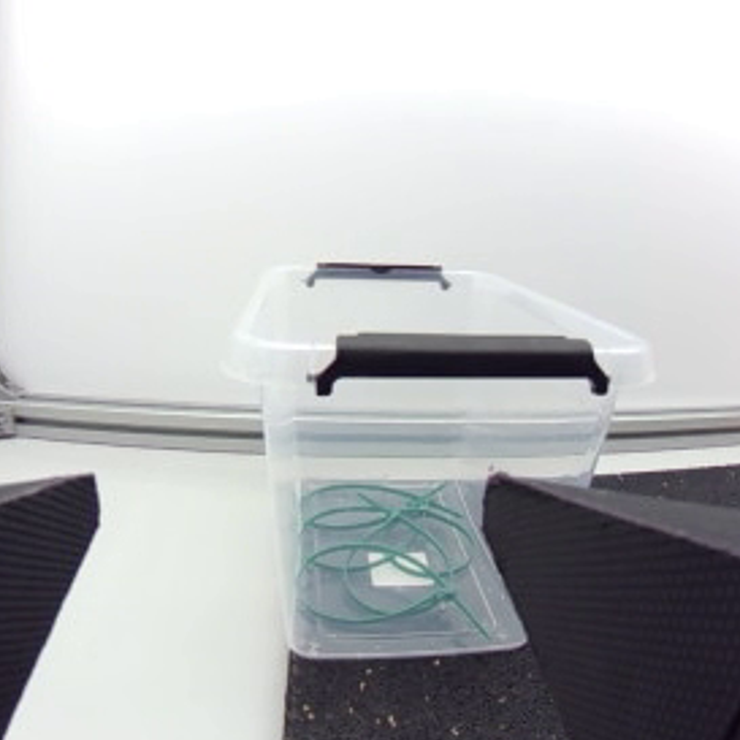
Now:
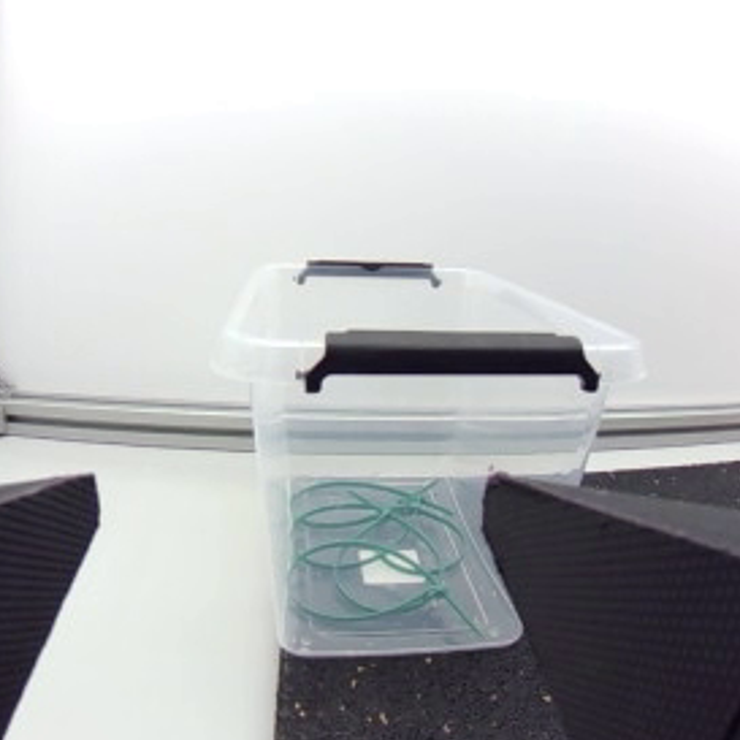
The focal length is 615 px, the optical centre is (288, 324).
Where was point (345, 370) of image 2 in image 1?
[355, 372]
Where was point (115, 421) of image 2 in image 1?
[124, 423]
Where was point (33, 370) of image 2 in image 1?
[42, 371]
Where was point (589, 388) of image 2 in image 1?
[599, 391]
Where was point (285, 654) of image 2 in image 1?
[294, 656]
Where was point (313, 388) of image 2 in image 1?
[323, 391]
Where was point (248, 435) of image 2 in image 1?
[257, 437]
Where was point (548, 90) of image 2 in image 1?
[557, 93]
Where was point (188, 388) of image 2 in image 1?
[197, 391]
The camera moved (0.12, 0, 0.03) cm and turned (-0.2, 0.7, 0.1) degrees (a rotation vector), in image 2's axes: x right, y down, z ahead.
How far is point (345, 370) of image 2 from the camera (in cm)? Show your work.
In image 1: (355, 372)
Lens distortion: small
Corrected for the turn = (355, 372) rotated by (0.2, -0.7, -0.1) degrees = (347, 370)
Parallax in x = 347 - 345 = 2 px, too small to triangulate
Estimated depth ≈ 22.6 cm
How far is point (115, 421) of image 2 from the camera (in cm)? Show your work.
In image 1: (124, 423)
Lens distortion: small
Corrected for the turn = (124, 423) rotated by (0.2, -0.7, -0.1) degrees = (116, 421)
Parallax in x = 116 - 115 = 1 px, too small to triangulate
Estimated depth ≈ 60.4 cm
